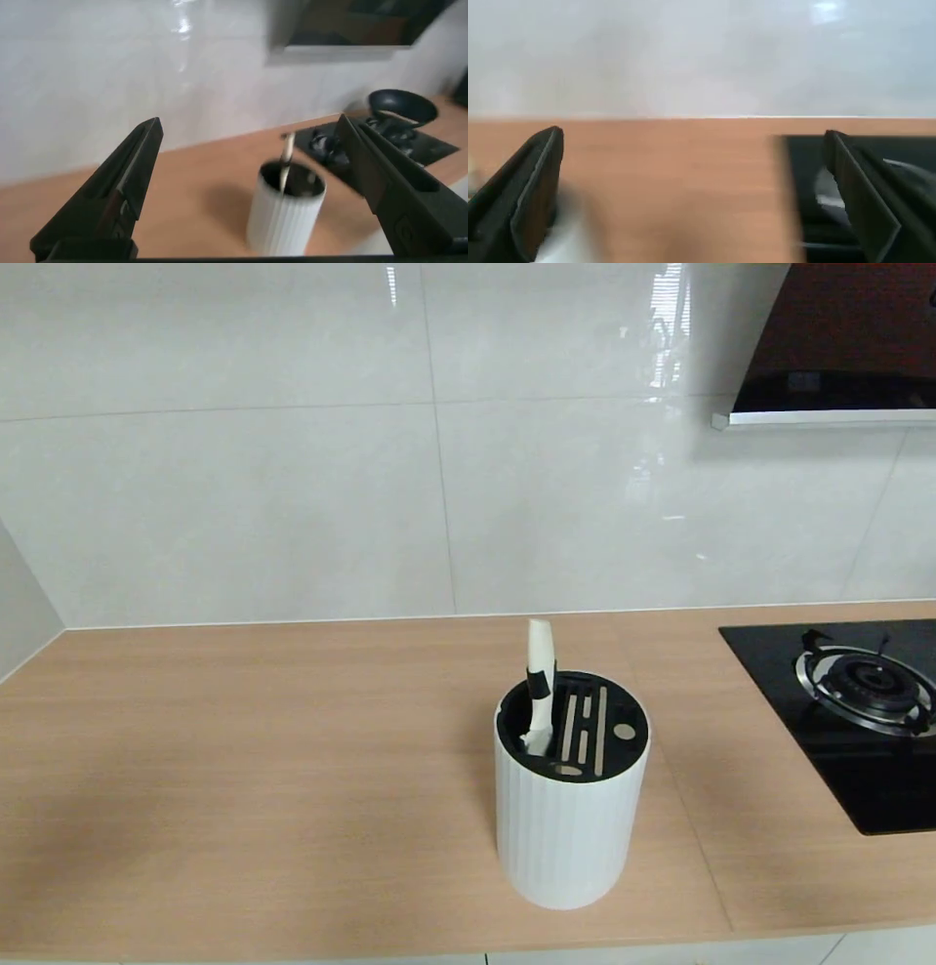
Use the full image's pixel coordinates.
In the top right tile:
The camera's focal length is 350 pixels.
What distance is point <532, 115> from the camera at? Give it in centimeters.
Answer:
about 88.8 centimeters
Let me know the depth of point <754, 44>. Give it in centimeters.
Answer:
about 75.8 centimeters
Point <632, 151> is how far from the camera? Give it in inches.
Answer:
about 31.7 inches
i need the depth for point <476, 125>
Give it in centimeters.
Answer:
about 91.8 centimeters
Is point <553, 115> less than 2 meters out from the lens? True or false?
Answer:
true
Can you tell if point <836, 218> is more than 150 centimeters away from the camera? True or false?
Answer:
false
